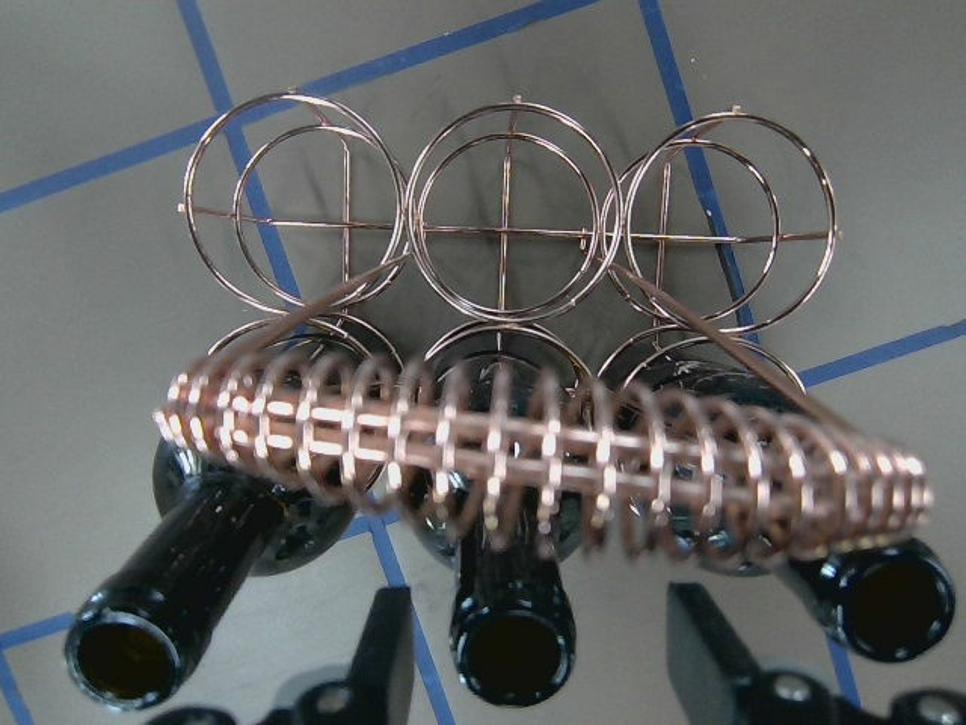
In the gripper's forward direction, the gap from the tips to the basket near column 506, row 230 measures 24.0 centimeters.
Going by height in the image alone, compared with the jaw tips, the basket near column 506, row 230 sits higher.
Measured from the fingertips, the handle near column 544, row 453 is 9.9 centimeters away.
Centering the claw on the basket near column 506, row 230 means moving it 0.1 centimeters left and 10.5 centimeters up.
